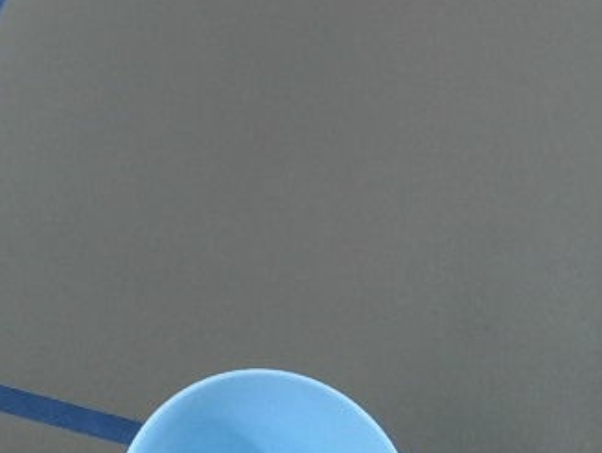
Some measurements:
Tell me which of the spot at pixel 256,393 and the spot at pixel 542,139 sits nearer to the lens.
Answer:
The nearer one is the spot at pixel 256,393.
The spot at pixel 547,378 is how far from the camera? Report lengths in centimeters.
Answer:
It's about 34.3 centimetres away.
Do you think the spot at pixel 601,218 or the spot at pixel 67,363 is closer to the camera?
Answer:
The spot at pixel 67,363 is closest.
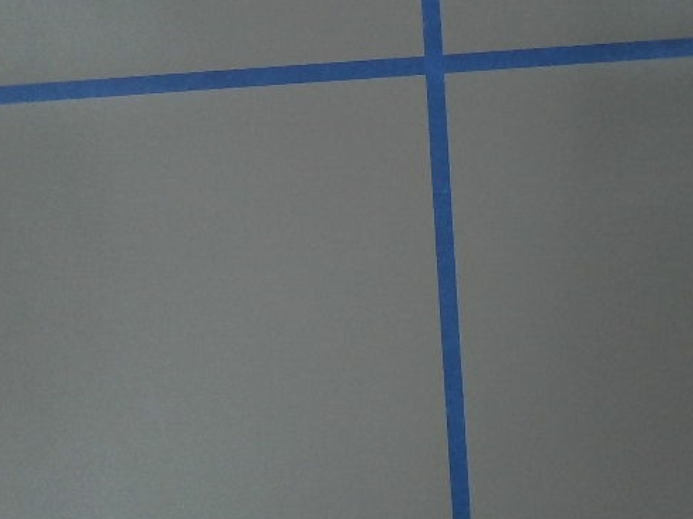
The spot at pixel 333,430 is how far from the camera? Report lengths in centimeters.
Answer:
It's about 36.7 centimetres away.
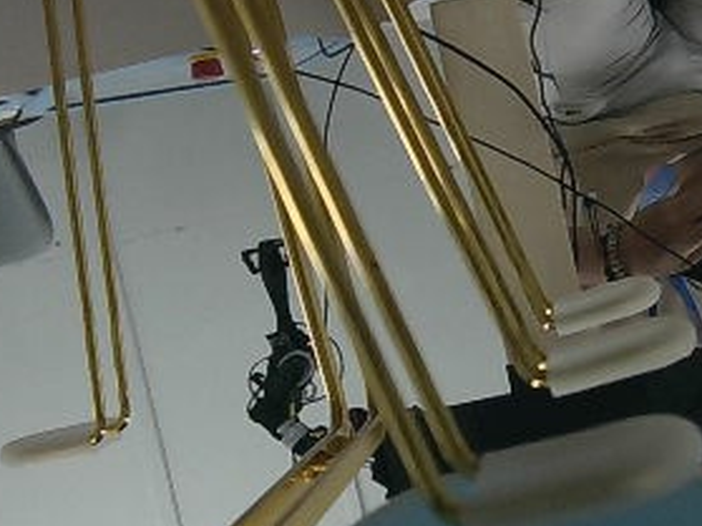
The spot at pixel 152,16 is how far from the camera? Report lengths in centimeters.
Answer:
It's about 56.4 centimetres away.
